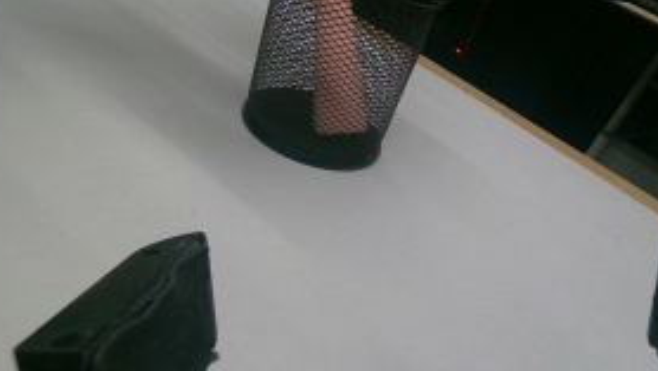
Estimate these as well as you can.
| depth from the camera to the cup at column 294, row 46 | 25 cm |
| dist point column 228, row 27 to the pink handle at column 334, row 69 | 19 cm |
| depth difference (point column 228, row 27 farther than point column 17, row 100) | 16 cm |
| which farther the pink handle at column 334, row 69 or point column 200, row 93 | point column 200, row 93 |
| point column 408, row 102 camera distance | 40 cm |
